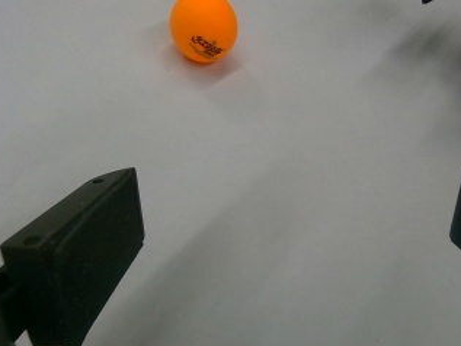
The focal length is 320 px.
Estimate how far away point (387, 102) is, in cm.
23.4
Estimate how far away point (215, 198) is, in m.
0.159
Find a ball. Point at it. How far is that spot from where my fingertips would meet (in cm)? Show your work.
Where the fingertips would meet: at (291, 180), depth ≈ 11.2 cm
Ball: at (204, 29), depth ≈ 17.4 cm
Ahead = object depth - fingertip depth = 17.4 - 11.2 = 6.2 cm
Right of the fingertips ≈ -4.3 cm
Down from the fingertips ≈ -8.2 cm
Distance = √(ahead² + right² + down²) = √(6.2² + (-4.3)² + (-8.2)²) = 11.1 cm
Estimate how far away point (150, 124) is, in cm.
16.9
